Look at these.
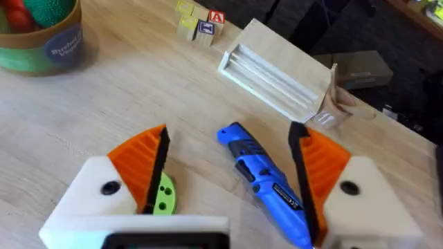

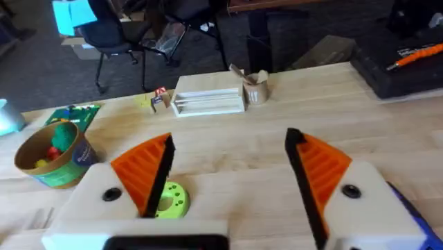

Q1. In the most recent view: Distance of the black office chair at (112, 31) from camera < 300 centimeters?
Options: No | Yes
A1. Yes

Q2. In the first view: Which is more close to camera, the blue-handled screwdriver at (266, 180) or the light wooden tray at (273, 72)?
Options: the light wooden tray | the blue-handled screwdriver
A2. the blue-handled screwdriver

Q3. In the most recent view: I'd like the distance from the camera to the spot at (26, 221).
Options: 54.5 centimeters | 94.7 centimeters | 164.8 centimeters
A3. 54.5 centimeters

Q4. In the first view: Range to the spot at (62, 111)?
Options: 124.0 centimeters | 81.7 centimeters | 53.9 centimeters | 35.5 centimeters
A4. 35.5 centimeters

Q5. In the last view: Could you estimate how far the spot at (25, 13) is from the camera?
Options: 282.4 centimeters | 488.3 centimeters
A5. 488.3 centimeters

